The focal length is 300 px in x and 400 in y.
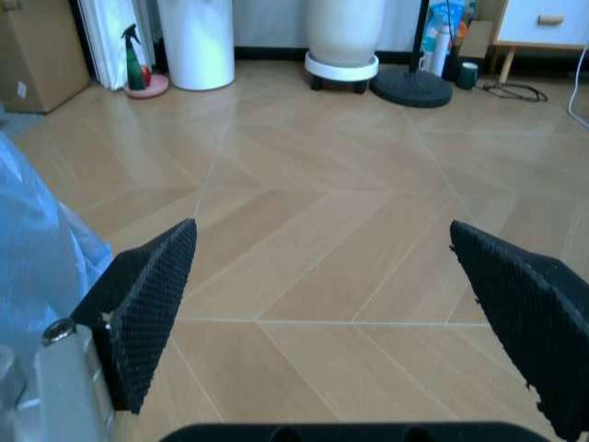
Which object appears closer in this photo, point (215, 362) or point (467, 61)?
point (215, 362)

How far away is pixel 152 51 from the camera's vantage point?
5.719ft

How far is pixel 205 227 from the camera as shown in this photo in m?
0.819

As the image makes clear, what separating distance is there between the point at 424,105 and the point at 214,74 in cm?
105.1

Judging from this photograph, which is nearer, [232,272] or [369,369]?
[369,369]

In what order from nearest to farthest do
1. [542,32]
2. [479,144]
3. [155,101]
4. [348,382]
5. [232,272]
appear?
[348,382] < [232,272] < [479,144] < [155,101] < [542,32]

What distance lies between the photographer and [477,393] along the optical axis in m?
0.540

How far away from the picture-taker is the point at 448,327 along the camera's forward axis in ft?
2.073

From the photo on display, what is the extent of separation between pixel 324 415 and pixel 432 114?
1.243 m

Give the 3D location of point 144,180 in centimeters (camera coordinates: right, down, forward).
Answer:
(-48.5, -10.6, 97.0)

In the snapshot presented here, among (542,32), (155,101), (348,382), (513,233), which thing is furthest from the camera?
(542,32)

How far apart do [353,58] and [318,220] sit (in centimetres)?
88.7

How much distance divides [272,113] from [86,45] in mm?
1024

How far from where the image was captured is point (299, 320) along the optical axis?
0.633m

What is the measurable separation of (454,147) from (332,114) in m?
0.518

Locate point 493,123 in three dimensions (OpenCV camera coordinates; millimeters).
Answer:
(918, -338, 1343)

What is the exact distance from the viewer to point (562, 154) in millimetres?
1160

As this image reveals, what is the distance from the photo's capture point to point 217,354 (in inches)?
22.81

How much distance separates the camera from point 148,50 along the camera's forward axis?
5.574ft

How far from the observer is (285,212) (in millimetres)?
875

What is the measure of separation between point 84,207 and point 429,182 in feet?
3.552

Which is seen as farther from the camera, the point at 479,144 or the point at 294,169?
the point at 479,144

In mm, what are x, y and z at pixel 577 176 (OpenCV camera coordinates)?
(1024, -125, 1057)
